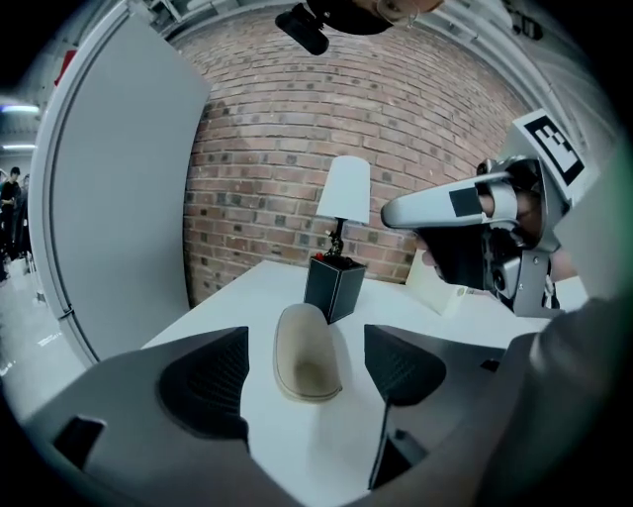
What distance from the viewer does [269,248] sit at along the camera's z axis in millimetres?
598

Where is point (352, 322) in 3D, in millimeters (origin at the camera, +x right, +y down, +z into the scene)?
(83, 151, 300)

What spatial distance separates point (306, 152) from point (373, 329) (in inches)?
23.79

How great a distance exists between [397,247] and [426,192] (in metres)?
0.533

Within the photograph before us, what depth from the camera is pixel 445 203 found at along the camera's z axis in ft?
0.276

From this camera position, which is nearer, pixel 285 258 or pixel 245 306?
pixel 245 306

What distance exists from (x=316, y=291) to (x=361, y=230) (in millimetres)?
350

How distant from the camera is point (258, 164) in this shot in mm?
524

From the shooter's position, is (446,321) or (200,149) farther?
(200,149)

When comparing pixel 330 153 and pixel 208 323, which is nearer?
pixel 208 323

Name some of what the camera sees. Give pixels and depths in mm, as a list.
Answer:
- case (307, 351): 153 mm
- white block (440, 292): 378 mm

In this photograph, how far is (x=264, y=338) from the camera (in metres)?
0.223

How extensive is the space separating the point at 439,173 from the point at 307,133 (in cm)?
57.3

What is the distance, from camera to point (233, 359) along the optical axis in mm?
66

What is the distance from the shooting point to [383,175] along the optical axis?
0.505 m

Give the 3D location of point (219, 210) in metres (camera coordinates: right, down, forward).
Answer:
(-0.415, -0.184, 0.574)

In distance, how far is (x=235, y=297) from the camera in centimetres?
31.7

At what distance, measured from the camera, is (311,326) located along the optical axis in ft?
0.632
